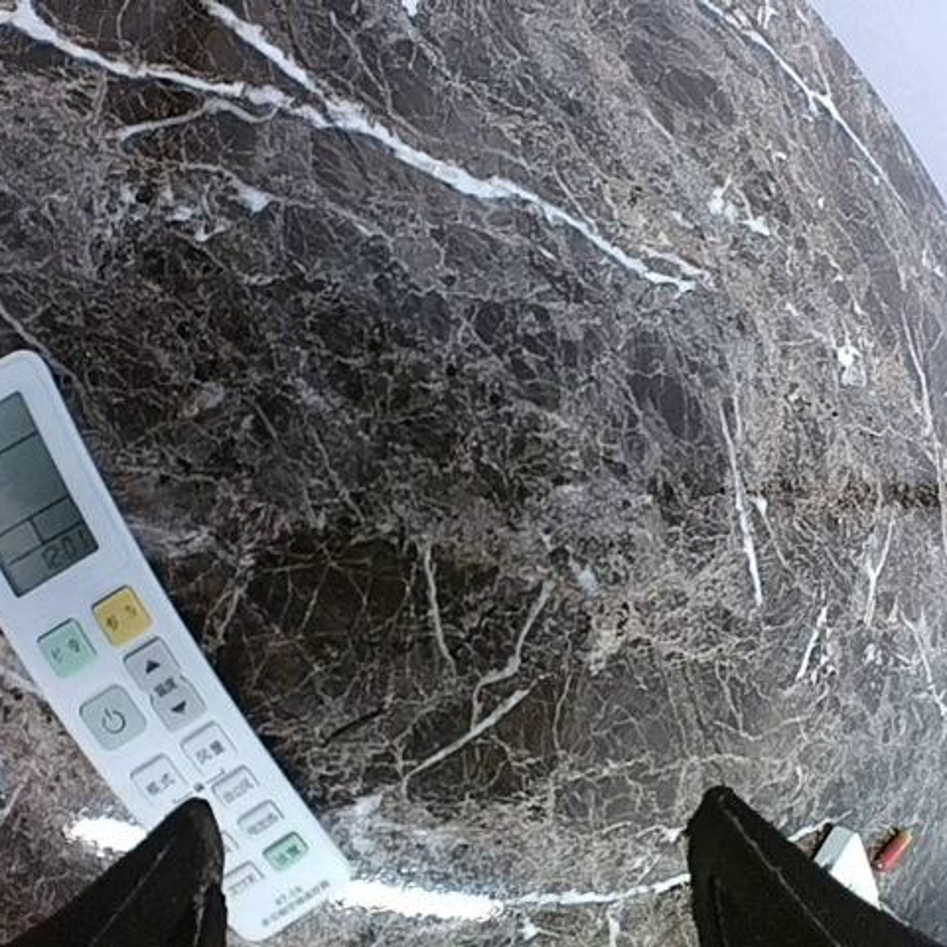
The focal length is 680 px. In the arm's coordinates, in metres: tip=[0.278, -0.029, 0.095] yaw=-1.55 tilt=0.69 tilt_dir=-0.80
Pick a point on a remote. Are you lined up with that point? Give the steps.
Remote: at (28, 511)
Going straight down, the gripper lands at: (289, 697)
Offset right in the image ≈ -0.062 m
Offset up in the image ≈ 0.050 m
Image right, in the arm's axes = (cos(yaw), sin(yaw)) = (cos(-1.55), sin(-1.55)) = (0.021, -1.000)
Image up, in the arm's axes = (-sin(yaw), cos(yaw)) = (1.000, 0.021)
Move = offset right × image right + offset up × image up = -0.062 × (0.021, -1.000) + 0.050 × (1.000, 0.021) = (0.049, 0.063) m
Goal = tip + move = (0.278, -0.029) + (0.049, 0.063) = (0.327, 0.034) m
Distance to move = √(0.049² + 0.063²) = 0.080 m
Lined up (within 0.02 m)? 0.080 ≥ 0.02, so no
